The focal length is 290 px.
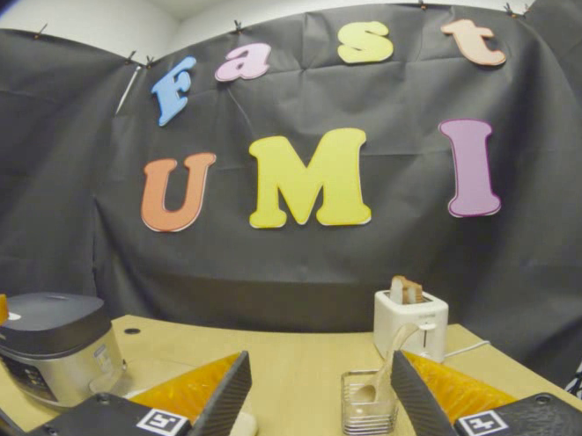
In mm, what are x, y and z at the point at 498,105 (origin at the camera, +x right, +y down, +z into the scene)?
(593, -405, 639)

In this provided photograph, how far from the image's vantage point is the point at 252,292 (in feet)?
2.755

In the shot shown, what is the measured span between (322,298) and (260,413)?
452mm

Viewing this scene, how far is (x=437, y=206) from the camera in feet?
2.241

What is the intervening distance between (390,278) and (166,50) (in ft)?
5.435

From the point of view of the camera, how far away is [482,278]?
65.9 cm

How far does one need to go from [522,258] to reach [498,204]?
18.9cm

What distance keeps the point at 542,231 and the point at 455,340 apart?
0.428 metres

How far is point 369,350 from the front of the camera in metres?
0.624

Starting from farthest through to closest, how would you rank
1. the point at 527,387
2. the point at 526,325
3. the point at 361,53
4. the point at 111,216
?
the point at 111,216 → the point at 361,53 → the point at 526,325 → the point at 527,387

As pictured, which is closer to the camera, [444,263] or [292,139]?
[444,263]

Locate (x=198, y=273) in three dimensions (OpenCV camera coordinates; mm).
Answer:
(-304, 198, 899)

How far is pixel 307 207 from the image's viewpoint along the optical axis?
2.660 ft

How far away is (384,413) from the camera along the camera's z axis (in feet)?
0.856

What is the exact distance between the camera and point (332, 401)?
39.8 cm

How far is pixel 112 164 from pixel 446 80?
4.322ft

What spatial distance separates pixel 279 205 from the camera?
0.846 meters

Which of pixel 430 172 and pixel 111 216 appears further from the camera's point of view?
pixel 111 216

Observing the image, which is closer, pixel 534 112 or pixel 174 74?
pixel 534 112

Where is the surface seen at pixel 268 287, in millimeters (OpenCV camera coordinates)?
(-68, 225, 824)

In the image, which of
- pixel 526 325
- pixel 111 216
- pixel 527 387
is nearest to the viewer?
pixel 527 387

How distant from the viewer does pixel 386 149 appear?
75.4cm

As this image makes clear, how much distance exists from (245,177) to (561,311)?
1.076 metres
